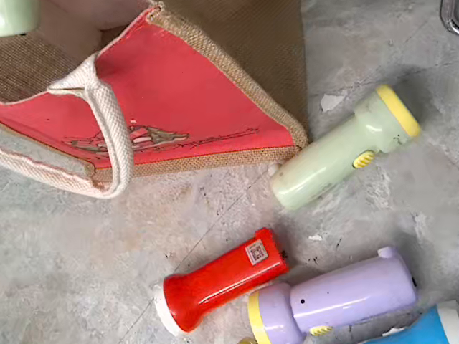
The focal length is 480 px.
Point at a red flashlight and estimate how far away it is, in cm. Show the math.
Position in the image: (234, 274)
Opposite edges: (159, 314), (282, 251)
Size in the image = √((282 - 159)² + (314 - 251)²) = 138 px
True size ≈ 11.8 cm
Depth = focal length · true size / size in the image = 480 · 11.8 / 138 = 41.0 cm
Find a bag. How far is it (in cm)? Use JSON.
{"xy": [171, 24], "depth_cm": 26.3}
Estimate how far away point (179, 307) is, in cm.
42.3
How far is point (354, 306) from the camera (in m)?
0.361
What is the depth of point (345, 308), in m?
0.364
